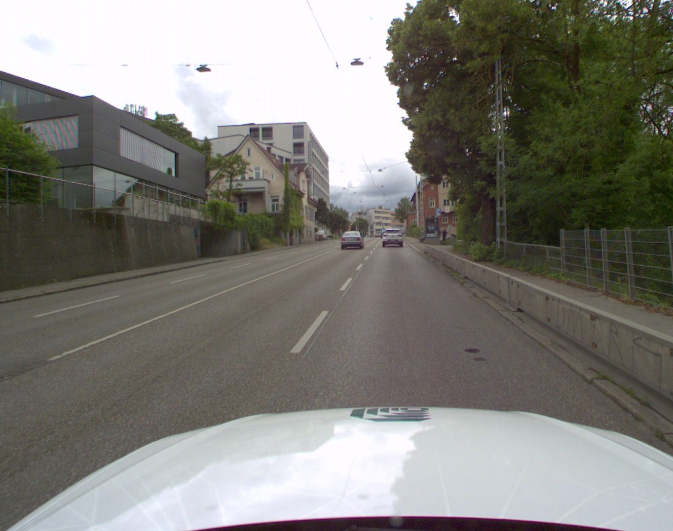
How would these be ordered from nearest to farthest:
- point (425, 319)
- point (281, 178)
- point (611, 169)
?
1. point (425, 319)
2. point (611, 169)
3. point (281, 178)

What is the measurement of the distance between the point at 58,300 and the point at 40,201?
609cm

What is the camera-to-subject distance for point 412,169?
2612 centimetres

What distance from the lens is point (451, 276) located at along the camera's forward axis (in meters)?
15.1

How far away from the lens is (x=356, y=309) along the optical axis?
912 cm

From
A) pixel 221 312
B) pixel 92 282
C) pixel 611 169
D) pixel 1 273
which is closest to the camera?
pixel 221 312

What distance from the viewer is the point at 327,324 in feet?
25.7

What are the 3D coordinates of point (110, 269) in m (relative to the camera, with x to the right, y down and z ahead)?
(-9.35, 0.12, 21.40)

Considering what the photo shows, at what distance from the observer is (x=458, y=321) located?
25.2 feet

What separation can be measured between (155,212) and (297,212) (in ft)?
109

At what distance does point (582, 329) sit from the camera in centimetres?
529

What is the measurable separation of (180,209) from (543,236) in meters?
22.2

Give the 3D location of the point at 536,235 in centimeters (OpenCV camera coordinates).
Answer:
(881, -127, 2003)

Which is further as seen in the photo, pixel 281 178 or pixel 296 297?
pixel 281 178

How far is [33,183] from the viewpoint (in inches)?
815

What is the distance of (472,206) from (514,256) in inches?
504

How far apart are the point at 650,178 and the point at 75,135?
105ft

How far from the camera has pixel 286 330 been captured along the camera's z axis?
750 centimetres

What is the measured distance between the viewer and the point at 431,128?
1903 cm

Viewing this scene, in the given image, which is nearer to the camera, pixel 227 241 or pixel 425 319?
pixel 425 319

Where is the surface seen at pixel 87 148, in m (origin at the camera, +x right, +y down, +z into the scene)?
(-15.09, -7.21, 30.72)

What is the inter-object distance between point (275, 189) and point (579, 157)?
4716 centimetres
